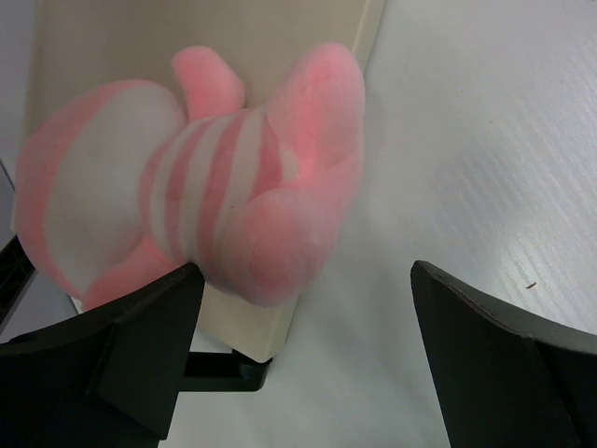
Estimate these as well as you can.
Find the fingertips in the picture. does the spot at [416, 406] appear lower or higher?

lower

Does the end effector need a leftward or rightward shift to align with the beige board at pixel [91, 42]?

left

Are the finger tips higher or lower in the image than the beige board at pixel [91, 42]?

lower

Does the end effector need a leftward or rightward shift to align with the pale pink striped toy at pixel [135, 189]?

left

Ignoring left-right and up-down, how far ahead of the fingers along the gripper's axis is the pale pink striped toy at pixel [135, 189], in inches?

1.2 in

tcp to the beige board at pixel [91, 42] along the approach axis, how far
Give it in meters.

0.165 m

